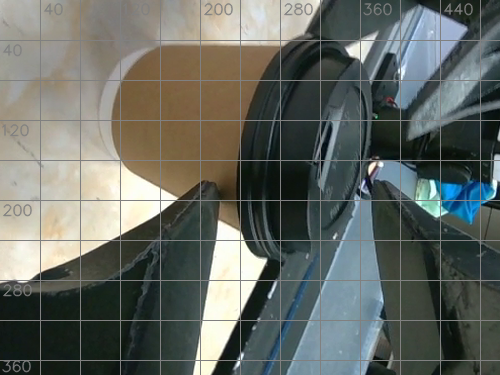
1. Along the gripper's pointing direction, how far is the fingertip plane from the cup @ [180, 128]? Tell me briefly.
About 0.9 inches along the axis.
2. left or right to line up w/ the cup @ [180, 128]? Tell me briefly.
Pretty sure it's left.
